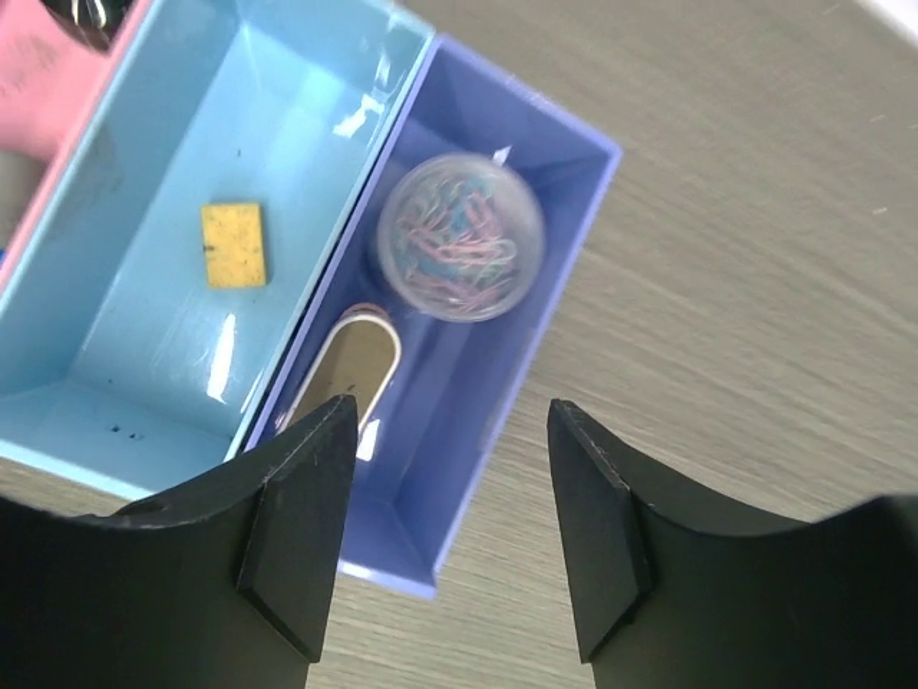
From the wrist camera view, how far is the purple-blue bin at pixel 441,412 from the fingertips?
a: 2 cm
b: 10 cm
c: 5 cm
b
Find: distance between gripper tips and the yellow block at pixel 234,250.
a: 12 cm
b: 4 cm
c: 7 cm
a
